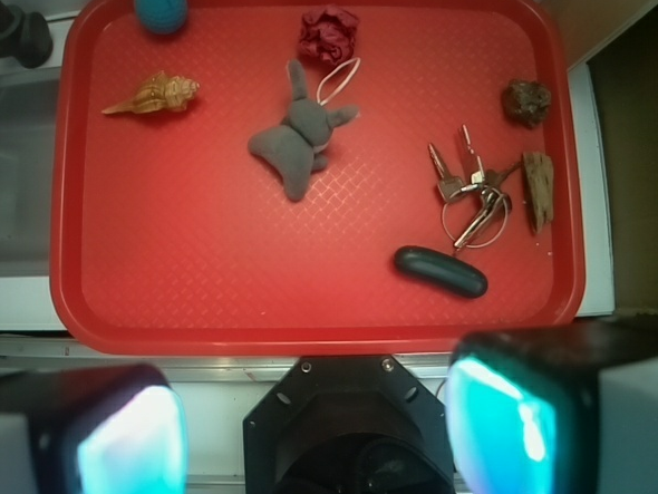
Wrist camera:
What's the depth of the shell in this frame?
10.7 inches
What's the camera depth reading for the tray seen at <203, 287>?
11.0 inches
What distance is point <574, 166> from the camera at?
11.4 inches
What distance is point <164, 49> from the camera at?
11.6 inches
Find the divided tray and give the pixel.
no divided tray in view
